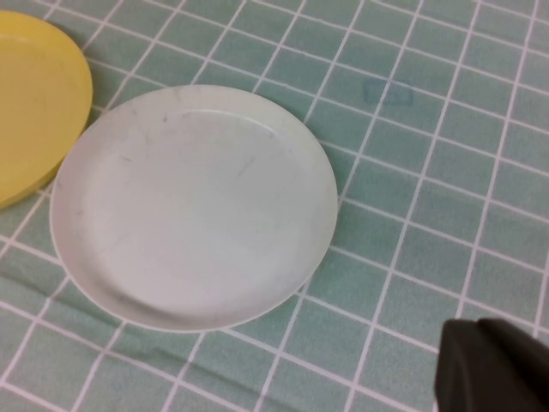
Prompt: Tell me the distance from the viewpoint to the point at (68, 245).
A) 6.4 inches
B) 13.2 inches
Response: B) 13.2 inches

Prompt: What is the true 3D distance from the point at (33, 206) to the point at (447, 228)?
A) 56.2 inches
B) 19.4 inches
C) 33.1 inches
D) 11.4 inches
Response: D) 11.4 inches

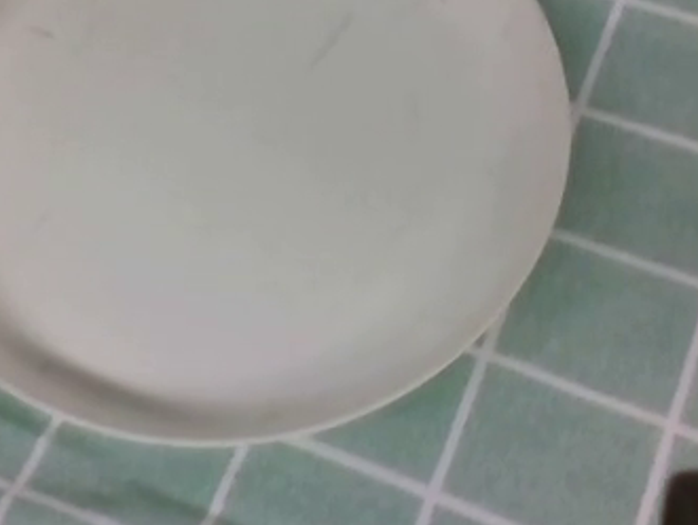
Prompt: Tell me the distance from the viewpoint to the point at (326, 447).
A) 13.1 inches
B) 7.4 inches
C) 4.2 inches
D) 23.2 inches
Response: A) 13.1 inches

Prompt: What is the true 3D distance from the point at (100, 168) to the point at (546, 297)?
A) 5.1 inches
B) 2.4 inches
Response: A) 5.1 inches

